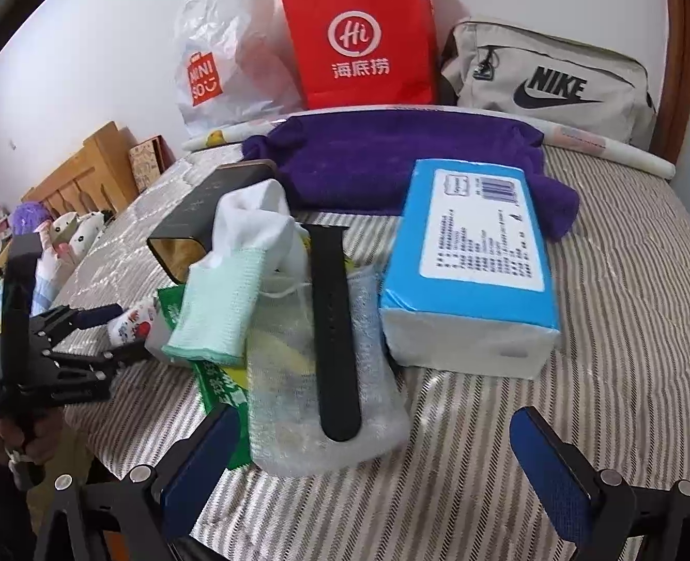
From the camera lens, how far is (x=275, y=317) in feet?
0.524

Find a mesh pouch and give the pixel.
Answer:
(312, 373)

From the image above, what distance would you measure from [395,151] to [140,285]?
13.52 inches

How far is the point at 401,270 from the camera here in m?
0.161

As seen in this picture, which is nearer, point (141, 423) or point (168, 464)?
point (168, 464)

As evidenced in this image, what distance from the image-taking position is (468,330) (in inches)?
5.59

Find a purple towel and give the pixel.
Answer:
[395, 166]

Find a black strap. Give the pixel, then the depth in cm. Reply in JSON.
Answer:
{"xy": [333, 326], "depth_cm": 16.6}

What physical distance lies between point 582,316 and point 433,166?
16.1 centimetres

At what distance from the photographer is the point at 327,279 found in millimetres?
182

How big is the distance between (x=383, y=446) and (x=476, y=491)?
5.8 centimetres

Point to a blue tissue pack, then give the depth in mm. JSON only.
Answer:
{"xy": [477, 254], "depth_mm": 157}

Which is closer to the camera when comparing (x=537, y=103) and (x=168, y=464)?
(x=168, y=464)

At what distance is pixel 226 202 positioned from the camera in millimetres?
187

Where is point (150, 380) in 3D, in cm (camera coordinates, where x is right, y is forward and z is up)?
(-16.2, 21.7, -7.6)

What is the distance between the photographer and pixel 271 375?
14.0cm

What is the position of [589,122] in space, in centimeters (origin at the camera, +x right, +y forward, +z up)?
(35.0, 32.6, 25.2)

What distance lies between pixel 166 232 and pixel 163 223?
2.4 cm

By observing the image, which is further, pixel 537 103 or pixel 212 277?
pixel 537 103

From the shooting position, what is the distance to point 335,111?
0.444 meters

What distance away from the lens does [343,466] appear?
133 mm
